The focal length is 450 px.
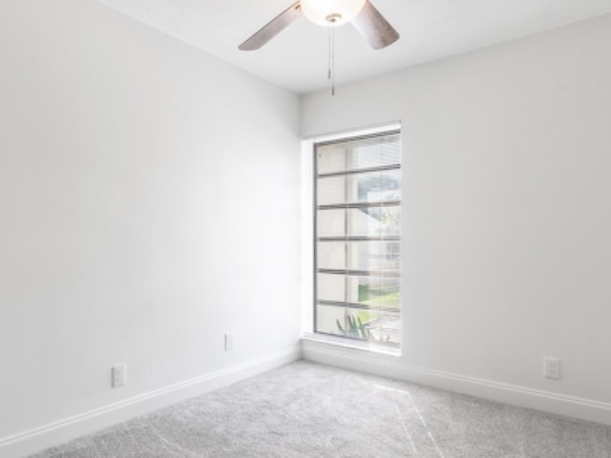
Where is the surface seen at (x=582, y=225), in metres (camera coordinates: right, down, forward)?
(1.65, -0.02, 3.00)

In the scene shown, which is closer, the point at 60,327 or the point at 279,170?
the point at 60,327

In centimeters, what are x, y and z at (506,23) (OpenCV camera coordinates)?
(121, -127, 300)

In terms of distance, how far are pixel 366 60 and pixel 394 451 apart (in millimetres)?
2618

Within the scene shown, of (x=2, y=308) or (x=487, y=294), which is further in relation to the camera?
(x=487, y=294)

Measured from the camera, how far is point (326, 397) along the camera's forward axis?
310 cm

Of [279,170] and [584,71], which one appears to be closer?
[584,71]

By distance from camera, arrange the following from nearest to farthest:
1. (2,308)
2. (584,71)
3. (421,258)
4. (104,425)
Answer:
(2,308)
(104,425)
(584,71)
(421,258)

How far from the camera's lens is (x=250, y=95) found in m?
3.59

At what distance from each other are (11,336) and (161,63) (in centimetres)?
187

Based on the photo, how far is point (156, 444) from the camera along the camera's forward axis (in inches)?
88.6

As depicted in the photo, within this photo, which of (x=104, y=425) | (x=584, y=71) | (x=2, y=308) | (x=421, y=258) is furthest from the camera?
(x=421, y=258)

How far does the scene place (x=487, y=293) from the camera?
130 inches

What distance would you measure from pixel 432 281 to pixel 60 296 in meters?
2.58

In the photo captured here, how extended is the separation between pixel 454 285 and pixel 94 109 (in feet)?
8.87

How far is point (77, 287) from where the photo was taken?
7.51 feet

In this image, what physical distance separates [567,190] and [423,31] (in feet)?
4.40

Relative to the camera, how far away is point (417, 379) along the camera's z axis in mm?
3491

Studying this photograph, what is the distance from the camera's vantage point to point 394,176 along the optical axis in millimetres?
3859

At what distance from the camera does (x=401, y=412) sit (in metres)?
2.89

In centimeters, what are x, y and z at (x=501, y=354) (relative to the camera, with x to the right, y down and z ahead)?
(129, 85, 323)

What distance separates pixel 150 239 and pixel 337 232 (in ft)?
6.33

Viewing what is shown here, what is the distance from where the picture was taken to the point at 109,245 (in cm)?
247
